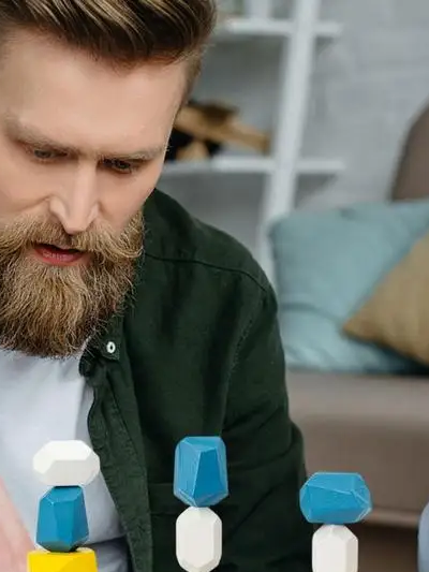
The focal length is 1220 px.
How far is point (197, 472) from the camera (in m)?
0.651
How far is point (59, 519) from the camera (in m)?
0.667
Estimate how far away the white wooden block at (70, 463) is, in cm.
65.8
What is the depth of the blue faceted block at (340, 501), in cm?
64.3
